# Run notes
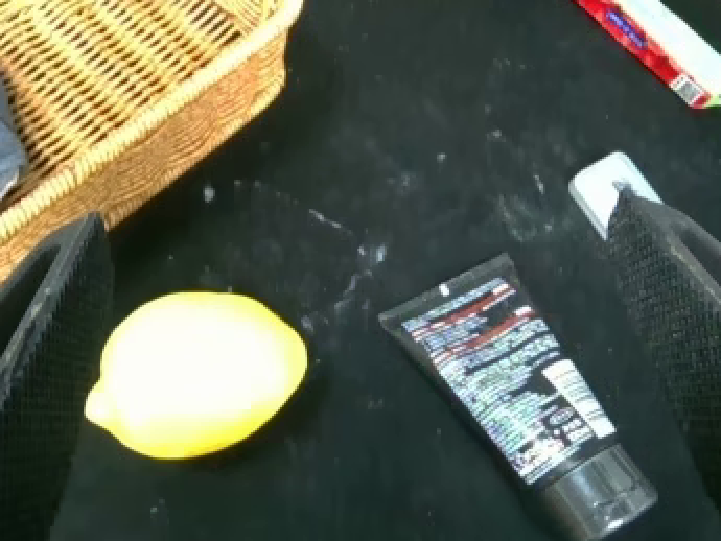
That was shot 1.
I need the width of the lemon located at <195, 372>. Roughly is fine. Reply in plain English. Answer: Measured across, the lemon located at <195, 372> comes to 67 millimeters.
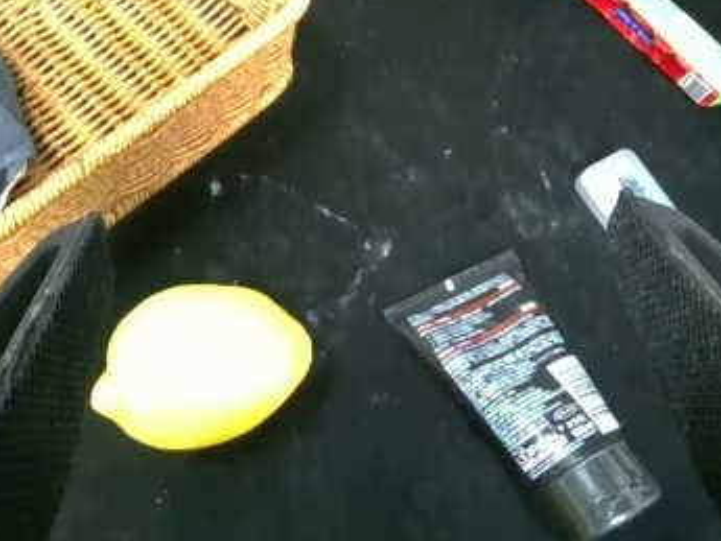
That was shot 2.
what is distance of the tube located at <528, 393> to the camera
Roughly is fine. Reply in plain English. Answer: Looking through the camera, the tube located at <528, 393> is about 292 millimeters away.
